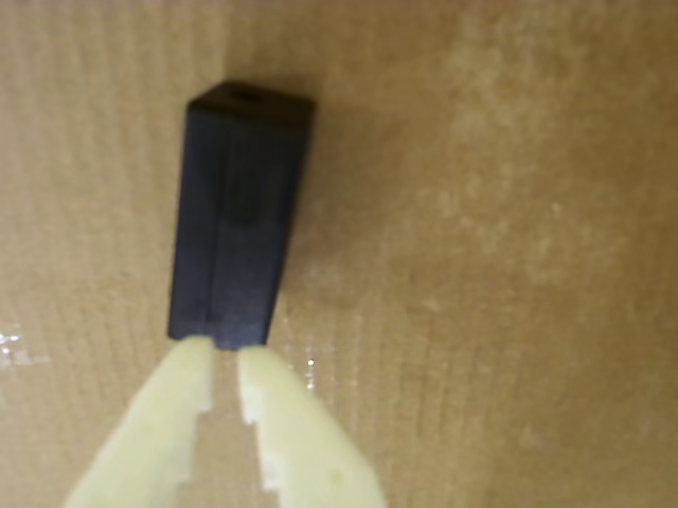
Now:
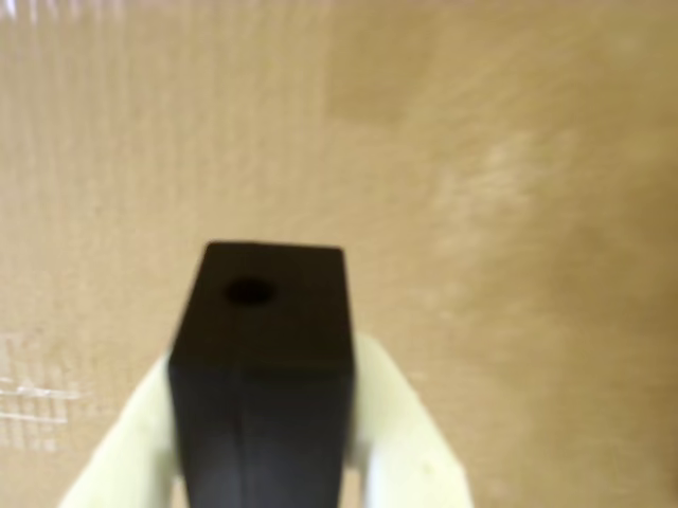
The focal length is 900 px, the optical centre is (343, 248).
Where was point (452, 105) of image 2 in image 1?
out of view
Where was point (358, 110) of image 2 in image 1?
out of view
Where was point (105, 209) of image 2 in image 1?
out of view
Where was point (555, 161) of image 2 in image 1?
out of view
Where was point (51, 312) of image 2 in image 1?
out of view
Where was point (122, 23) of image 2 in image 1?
out of view
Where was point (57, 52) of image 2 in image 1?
out of view
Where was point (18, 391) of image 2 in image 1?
out of view
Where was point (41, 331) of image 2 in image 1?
out of view
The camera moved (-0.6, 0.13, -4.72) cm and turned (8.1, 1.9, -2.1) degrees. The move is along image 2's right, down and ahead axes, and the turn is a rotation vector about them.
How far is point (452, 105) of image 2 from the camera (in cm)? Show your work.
Same point in image 1: out of view, so can't triangulate
Depth ≈ 15.9 cm
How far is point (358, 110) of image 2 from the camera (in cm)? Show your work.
Same point in image 1: out of view, so can't triangulate
Depth ≈ 15.9 cm
